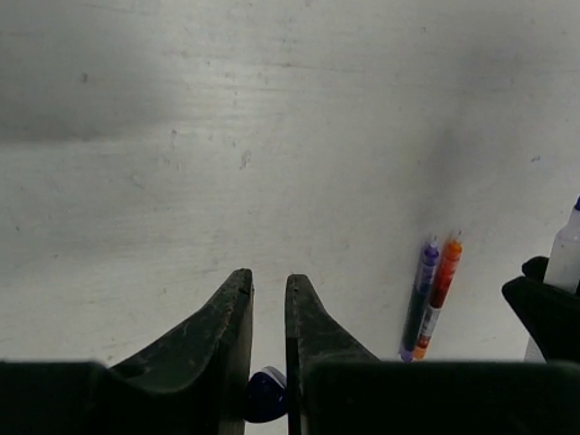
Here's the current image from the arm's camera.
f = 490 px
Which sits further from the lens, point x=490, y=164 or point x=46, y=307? My answer is point x=490, y=164.
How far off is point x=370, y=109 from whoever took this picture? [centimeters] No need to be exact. Its depth is about 22 centimetres.
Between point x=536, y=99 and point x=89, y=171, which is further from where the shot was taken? It would be point x=536, y=99.
